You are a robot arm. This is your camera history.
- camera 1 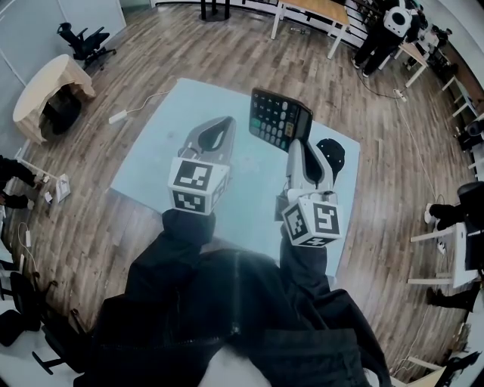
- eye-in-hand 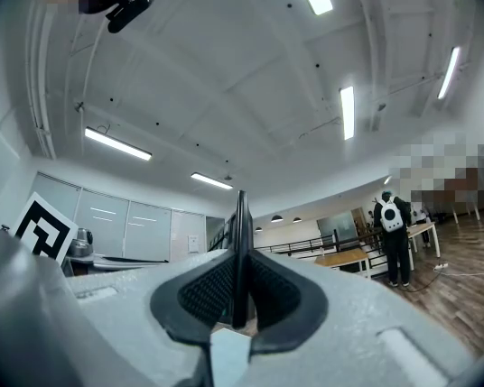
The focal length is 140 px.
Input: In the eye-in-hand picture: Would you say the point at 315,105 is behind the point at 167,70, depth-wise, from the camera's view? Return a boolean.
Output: true
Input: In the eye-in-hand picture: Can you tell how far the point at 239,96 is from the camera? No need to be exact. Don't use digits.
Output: seven feet
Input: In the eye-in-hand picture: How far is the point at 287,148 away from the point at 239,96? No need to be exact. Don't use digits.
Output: seven feet
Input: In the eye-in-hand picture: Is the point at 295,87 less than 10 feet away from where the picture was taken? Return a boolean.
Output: true
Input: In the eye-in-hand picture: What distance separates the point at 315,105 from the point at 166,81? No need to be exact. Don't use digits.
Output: nine feet
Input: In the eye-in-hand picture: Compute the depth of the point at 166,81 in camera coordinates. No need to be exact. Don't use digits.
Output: five feet
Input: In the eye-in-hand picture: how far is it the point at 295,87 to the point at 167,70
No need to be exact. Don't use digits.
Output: seven feet
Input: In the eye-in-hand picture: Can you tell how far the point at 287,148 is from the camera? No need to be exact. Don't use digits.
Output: twelve feet
